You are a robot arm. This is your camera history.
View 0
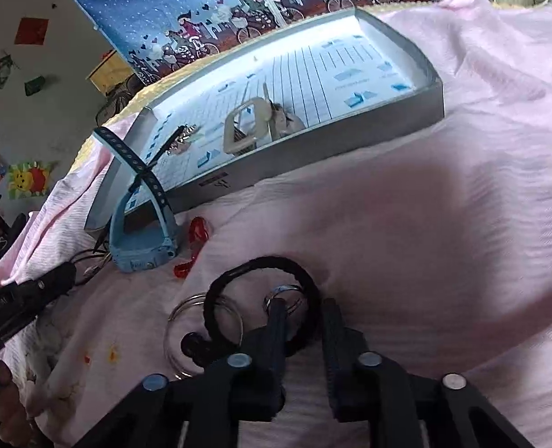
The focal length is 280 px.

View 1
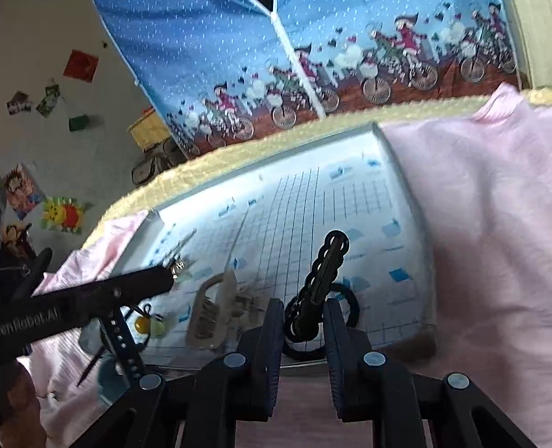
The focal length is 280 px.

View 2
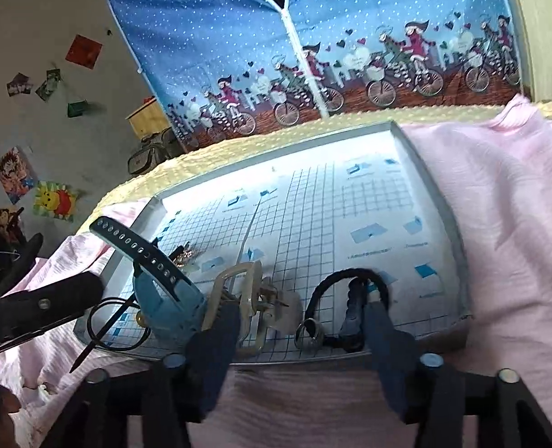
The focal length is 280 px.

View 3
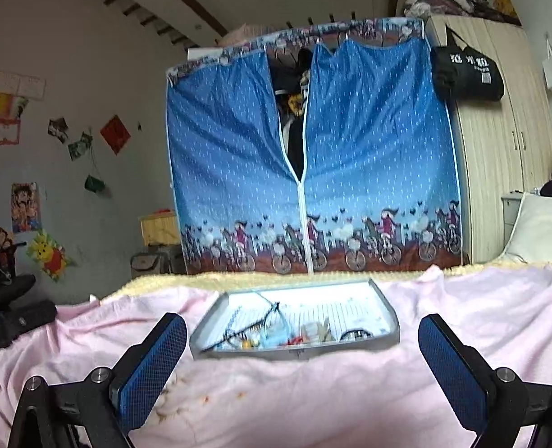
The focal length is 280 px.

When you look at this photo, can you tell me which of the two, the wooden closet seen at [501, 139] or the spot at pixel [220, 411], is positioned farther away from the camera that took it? The wooden closet seen at [501, 139]
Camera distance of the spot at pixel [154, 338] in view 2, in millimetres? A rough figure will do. 210 mm
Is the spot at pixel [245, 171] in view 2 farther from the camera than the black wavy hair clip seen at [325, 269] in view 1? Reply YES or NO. YES
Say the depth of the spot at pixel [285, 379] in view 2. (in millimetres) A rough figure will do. 135 mm
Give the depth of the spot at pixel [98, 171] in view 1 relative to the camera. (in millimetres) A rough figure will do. 1944 mm
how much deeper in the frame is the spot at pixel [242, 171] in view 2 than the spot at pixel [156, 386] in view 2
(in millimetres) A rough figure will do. 286 mm
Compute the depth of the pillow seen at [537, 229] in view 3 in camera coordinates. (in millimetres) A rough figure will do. 609 mm
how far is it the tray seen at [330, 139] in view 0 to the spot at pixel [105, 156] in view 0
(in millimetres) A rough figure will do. 388 mm
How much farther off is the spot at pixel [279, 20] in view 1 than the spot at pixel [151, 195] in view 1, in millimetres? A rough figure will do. 218 mm
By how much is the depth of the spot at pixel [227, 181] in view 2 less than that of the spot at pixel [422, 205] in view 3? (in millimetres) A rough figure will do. 779 mm
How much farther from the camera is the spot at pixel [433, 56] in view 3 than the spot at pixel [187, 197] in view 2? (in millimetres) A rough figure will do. 622 mm
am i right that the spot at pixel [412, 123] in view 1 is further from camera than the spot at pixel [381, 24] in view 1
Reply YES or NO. NO
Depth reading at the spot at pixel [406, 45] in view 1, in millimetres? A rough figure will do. 661 mm
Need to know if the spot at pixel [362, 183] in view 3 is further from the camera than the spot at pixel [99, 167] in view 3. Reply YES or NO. NO
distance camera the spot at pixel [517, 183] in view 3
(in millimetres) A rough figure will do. 1004 mm
